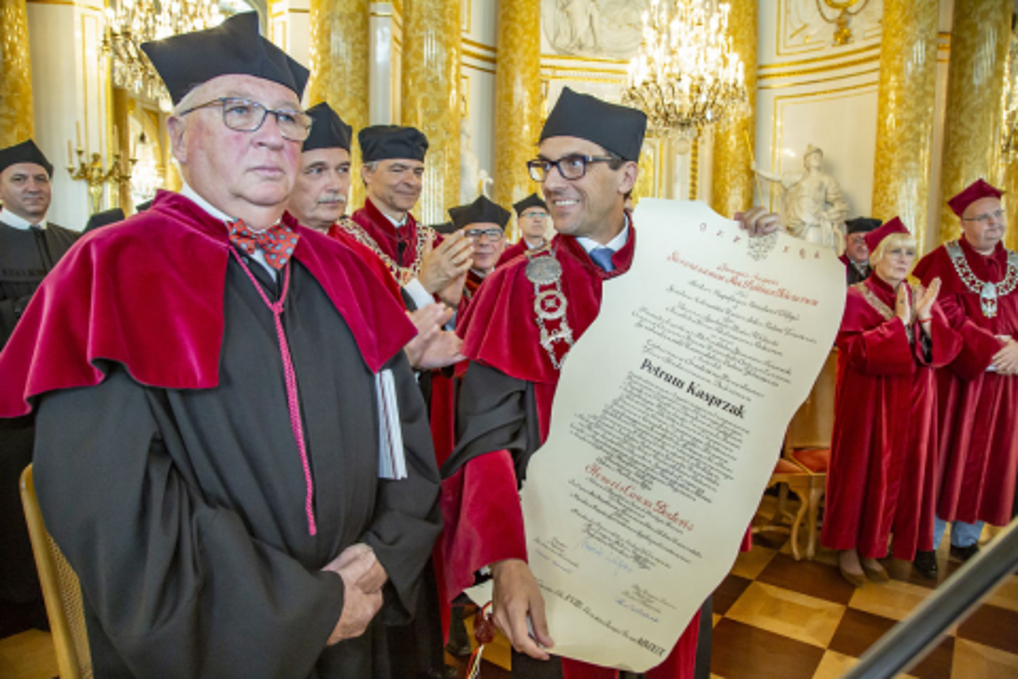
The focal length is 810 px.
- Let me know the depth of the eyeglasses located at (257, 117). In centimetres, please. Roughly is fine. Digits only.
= 93
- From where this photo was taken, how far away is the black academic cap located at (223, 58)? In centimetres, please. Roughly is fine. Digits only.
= 92
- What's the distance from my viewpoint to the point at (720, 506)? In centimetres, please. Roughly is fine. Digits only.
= 79
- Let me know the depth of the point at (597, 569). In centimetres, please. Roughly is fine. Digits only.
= 85
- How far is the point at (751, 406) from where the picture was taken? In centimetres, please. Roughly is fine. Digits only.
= 78
